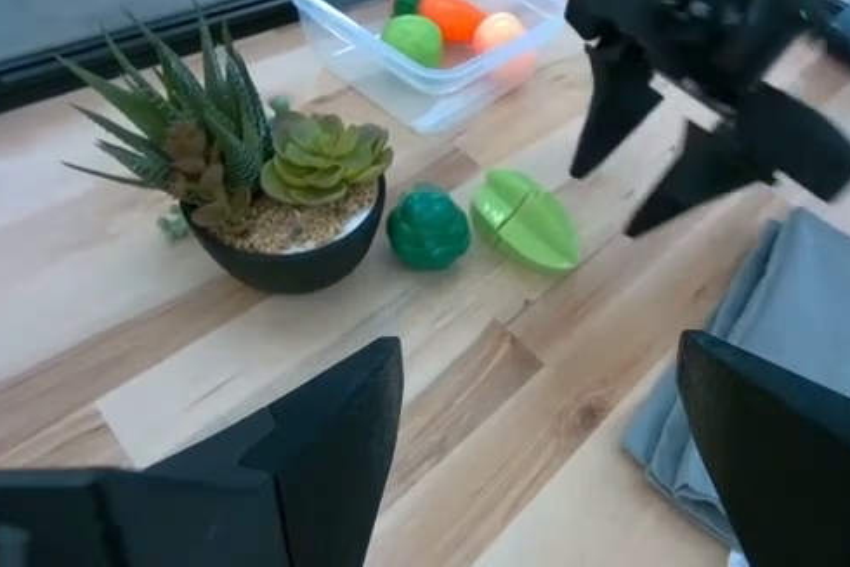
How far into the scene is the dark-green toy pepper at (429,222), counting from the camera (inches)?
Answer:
13 inches.
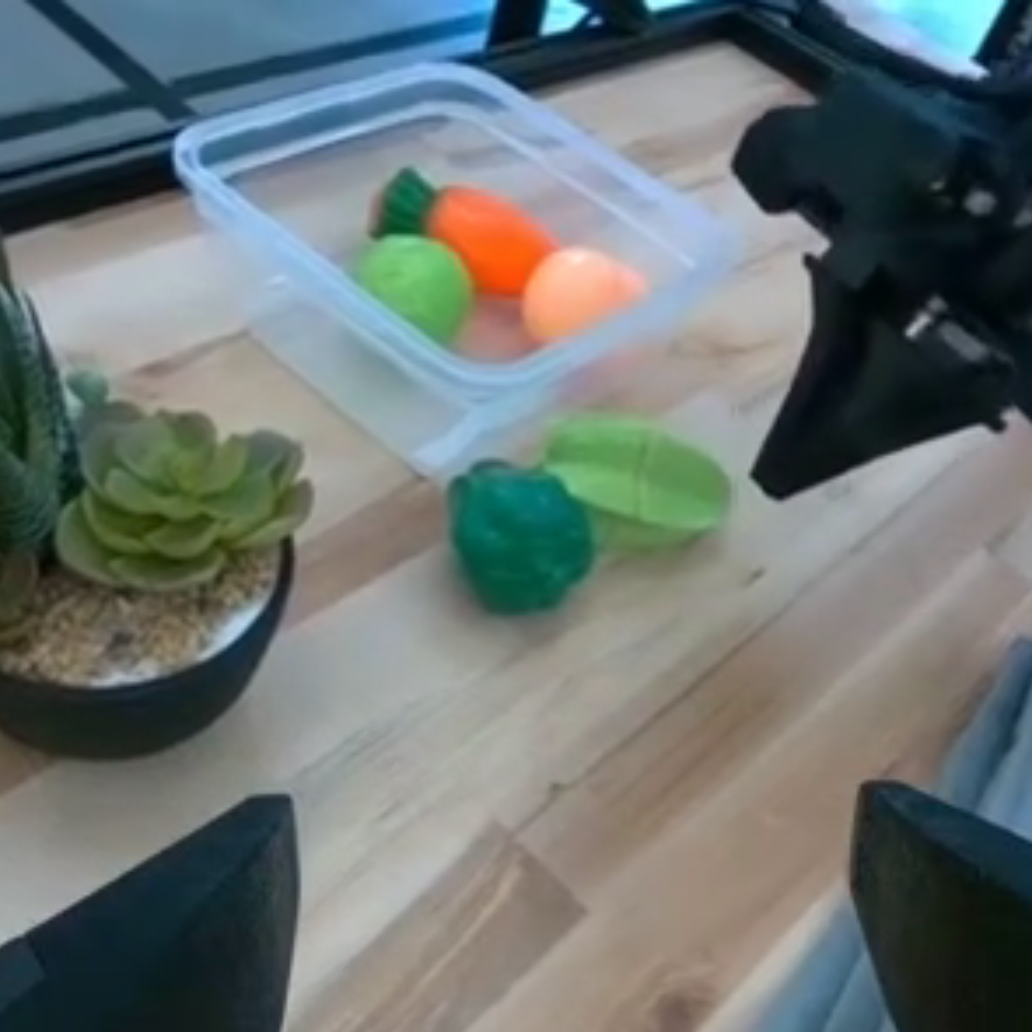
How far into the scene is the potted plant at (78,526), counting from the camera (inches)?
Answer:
11 inches.
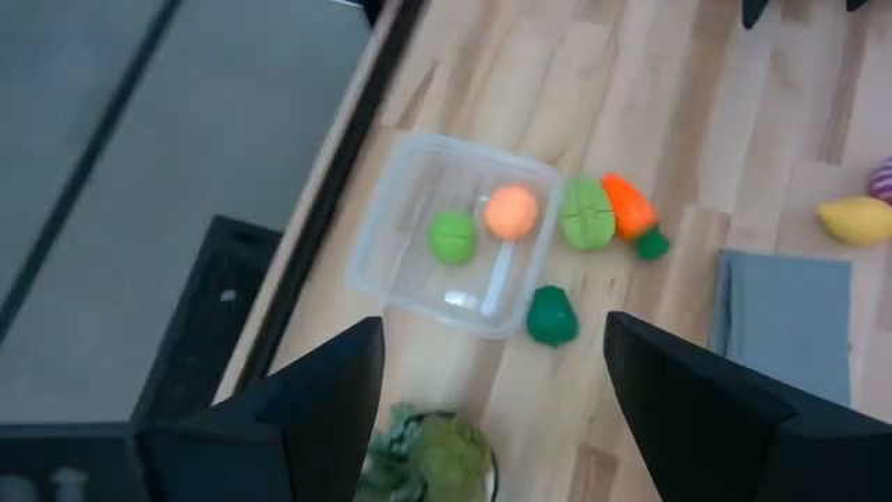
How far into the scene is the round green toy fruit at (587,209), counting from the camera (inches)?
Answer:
17 inches.
